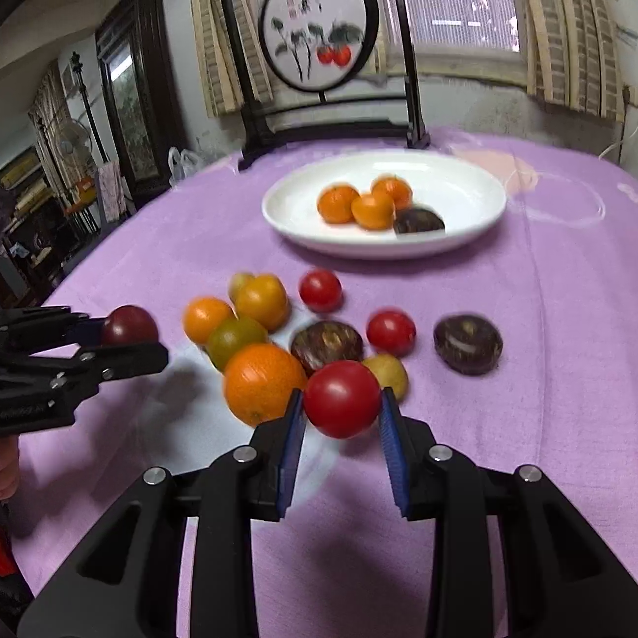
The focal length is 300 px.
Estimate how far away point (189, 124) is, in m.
1.256
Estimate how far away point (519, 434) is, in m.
0.131
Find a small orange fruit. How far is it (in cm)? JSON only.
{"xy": [263, 375], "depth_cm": 13.8}
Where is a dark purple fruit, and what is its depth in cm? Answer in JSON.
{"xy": [467, 342], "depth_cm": 15.8}
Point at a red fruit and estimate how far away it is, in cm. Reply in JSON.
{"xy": [342, 397], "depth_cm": 10.5}
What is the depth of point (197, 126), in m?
1.256
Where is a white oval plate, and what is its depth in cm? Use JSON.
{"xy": [462, 191], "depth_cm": 31.0}
